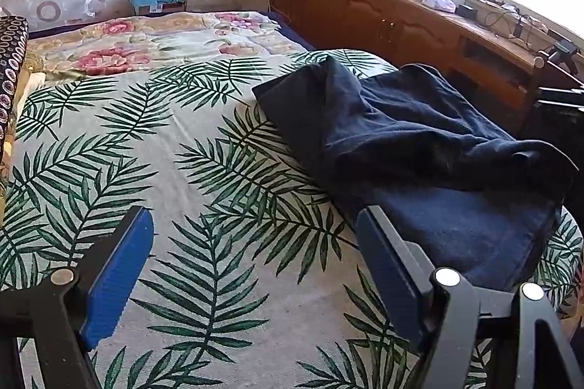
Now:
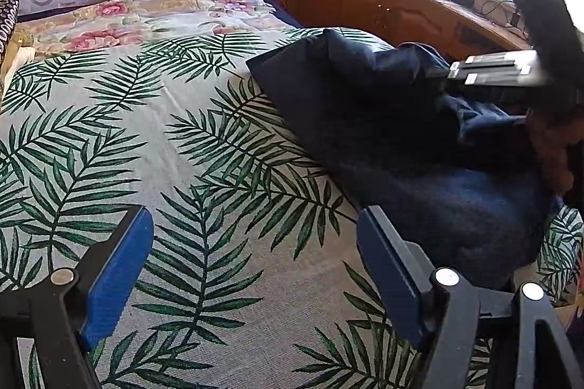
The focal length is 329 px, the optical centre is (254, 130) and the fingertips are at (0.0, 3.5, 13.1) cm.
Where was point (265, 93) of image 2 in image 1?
[270, 121]
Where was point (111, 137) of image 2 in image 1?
[123, 166]
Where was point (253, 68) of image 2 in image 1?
[259, 95]
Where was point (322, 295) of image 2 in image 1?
[324, 317]
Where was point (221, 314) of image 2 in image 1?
[230, 334]
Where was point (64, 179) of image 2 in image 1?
[80, 208]
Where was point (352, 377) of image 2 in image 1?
out of view
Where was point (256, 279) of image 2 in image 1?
[263, 303]
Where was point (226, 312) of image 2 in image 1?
[234, 333]
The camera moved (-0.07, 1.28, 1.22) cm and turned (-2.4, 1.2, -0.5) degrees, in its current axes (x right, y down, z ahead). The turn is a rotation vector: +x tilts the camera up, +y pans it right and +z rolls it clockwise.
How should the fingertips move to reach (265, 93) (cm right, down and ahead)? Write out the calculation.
In image 1: (270, 121)
Lens distortion: small
With the camera's turn undone = (270, 121) rotated by (2.4, -1.2, 0.5) degrees = (263, 107)
Parallax in y = 107 − 93 = 14 px
Pixels from centre = 107 − 130 = -23 px
Depth = (focal length × move down − pixels from centre × move ahead) / parallax = (329 × 1.28 − (-23) × 1.22) / 14 = (421.12 − (-28.06)) / 14 = 449.18 / 14 = 32.1 cm
Right of the camera = (x − centre x) × depth / focal length = (265 − 254) × 32.1 / 329 = 1.1 cm
Down from the camera = (y − centre y) × depth / focal length = (93 − 130) × 32.1 / 329 = -3.6 cm
From the fingertips = (right, down, depth) − fingertips = (1.1, -3.6, 32.1) − (0.0, 3.5, 13.1) = (1.1, -7.1, 19.0) cm
Between the fingers? no
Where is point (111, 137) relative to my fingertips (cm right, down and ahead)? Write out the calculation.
In image 1: (123, 166)
Lens distortion: too large to triangulate
Estimated depth ≈ 24.2 cm
Right of the camera ≈ -11.3 cm
Down from the camera ≈ 0.6 cm
From the fingertips = (right, down, depth) − fingertips = (-11.3, 0.6, 24.2) − (0.0, 3.5, 13.1) = (-11.3, -2.9, 11.1) cm
Between the fingers? no
